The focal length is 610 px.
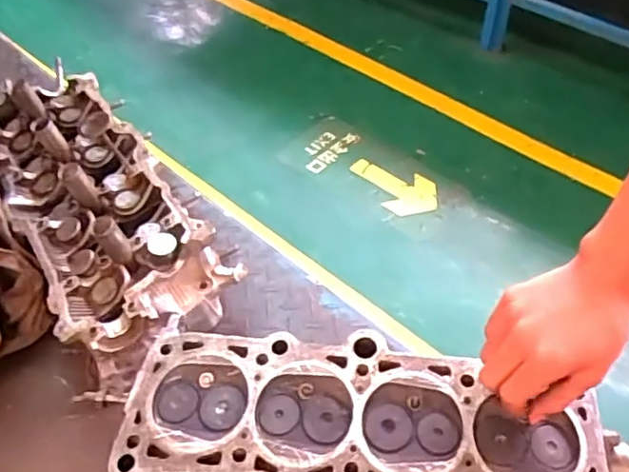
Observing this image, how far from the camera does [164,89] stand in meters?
2.101

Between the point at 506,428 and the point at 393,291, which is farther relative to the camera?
the point at 393,291

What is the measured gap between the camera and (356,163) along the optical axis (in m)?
1.938

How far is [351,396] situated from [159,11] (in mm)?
2176

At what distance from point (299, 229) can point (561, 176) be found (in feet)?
2.673

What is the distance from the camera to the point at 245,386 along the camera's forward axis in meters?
0.544

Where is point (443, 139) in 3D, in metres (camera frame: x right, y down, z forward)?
(0.427, -0.319, 1.986)

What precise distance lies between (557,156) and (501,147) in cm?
17.0

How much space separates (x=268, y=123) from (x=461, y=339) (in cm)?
95.4

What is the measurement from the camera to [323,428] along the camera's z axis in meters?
0.512

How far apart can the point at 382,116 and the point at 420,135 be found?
15.5 cm

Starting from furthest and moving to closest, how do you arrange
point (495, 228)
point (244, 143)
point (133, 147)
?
1. point (244, 143)
2. point (495, 228)
3. point (133, 147)

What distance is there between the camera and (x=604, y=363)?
1.501 feet

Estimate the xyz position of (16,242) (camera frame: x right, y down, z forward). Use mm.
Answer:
(-355, 6, 740)

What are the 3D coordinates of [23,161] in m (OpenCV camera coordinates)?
(-0.403, -0.104, 0.853)

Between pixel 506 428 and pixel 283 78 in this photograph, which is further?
pixel 283 78

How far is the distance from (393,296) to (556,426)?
45.22 inches

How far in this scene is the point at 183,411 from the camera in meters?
0.530

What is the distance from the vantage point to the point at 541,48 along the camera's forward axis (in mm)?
2188

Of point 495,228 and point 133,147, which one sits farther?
point 495,228

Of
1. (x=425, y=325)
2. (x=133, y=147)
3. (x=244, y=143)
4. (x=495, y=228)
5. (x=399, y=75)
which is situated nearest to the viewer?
(x=133, y=147)

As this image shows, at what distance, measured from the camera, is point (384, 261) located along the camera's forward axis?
1719 mm

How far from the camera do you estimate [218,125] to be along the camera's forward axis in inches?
78.81
